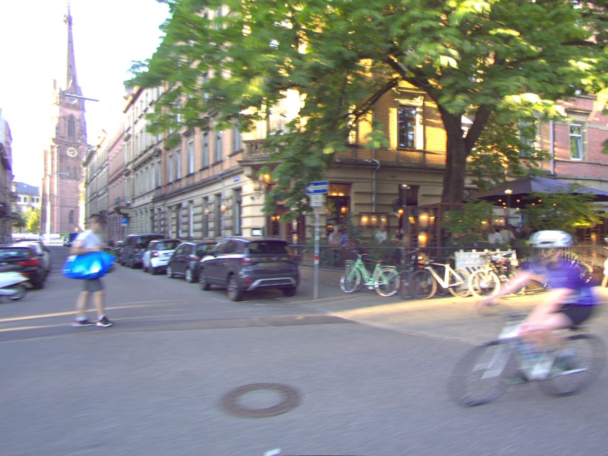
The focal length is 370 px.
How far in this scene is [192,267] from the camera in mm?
13629

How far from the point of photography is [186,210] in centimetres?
2497

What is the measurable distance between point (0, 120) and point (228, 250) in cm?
7116

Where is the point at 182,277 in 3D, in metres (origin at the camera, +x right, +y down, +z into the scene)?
(-4.51, 1.78, 14.15)

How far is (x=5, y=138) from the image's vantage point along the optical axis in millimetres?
62677

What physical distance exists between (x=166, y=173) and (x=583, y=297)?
28829 mm

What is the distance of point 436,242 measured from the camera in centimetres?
1146

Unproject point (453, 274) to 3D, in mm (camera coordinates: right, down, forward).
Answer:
(3884, 1151, 9507)

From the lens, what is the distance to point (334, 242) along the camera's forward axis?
12146 millimetres

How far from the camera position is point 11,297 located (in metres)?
9.94

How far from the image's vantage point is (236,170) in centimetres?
1783

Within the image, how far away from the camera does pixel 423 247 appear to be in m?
9.83

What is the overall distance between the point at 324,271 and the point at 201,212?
12.6 metres

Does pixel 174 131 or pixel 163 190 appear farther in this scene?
pixel 163 190

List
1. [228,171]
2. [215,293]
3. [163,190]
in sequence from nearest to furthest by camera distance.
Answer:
1. [215,293]
2. [228,171]
3. [163,190]

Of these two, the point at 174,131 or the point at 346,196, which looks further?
the point at 346,196

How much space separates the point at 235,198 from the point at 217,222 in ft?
10.0

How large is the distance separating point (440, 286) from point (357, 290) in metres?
2.13

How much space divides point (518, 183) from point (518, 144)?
8.58 feet

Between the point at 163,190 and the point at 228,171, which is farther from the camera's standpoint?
the point at 163,190

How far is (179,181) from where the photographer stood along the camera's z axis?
26.1 meters

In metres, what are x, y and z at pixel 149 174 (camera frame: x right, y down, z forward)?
(-13.47, -4.51, 33.61)

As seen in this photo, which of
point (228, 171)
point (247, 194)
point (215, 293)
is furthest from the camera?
point (228, 171)
